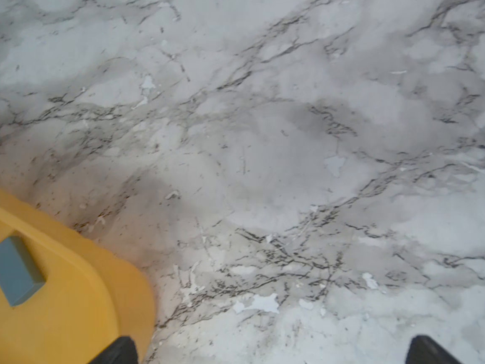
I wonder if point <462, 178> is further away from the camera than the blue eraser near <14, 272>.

no

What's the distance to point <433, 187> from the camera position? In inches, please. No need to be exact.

about 7 inches

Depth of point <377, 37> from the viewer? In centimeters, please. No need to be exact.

about 21 centimeters

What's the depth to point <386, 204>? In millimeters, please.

about 192 millimeters

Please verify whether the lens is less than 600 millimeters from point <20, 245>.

yes

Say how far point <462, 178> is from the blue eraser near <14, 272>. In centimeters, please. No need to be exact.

about 33 centimeters

